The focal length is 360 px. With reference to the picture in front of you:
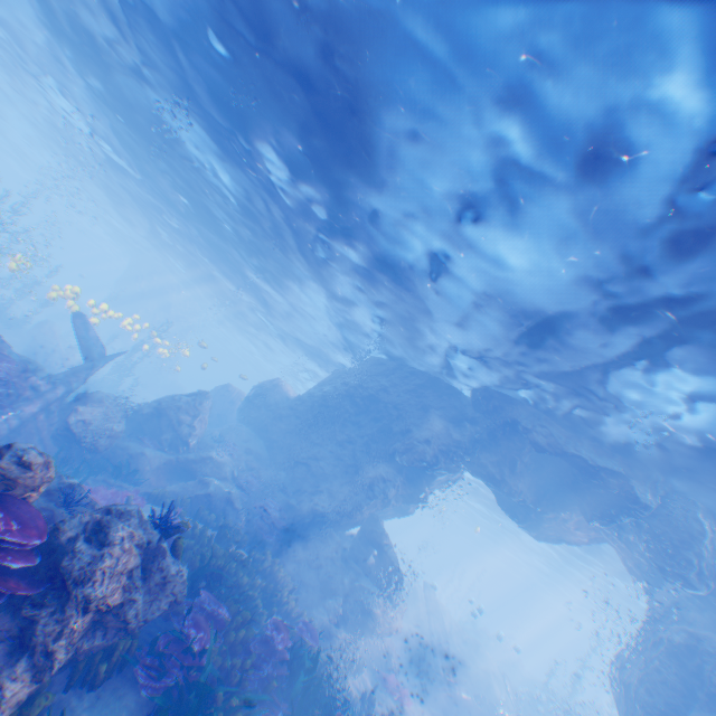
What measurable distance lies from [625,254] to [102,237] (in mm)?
73116

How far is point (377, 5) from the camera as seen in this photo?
6598mm

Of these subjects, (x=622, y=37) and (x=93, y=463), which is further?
(x=93, y=463)

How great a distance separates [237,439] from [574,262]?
18.9 m

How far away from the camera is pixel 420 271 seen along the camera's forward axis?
12.2 m

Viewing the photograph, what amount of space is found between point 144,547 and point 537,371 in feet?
40.0

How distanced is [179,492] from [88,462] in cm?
332

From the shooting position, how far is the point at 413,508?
21.0 meters

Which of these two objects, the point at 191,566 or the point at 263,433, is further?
the point at 263,433

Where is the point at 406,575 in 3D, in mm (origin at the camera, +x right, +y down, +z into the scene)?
(3923, 17541, 28859)

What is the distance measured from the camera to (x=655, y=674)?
12281mm

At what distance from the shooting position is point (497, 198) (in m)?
8.20

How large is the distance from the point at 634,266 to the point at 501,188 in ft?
10.6

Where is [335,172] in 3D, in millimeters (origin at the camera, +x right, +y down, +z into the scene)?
(-702, -5669, 10961)

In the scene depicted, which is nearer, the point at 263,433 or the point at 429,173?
the point at 429,173

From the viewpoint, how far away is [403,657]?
2242cm

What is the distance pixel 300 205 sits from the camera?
13.6 metres

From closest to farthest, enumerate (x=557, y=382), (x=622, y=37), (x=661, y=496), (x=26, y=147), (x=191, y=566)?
(x=622, y=37) < (x=191, y=566) < (x=557, y=382) < (x=661, y=496) < (x=26, y=147)

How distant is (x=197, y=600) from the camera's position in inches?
288

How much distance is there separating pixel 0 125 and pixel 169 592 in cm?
5530

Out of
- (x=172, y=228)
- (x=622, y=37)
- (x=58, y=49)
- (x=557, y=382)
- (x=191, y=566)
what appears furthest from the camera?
(x=172, y=228)

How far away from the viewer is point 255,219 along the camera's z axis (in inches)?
674

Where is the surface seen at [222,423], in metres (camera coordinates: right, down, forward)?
(-9.77, 4.70, 25.73)
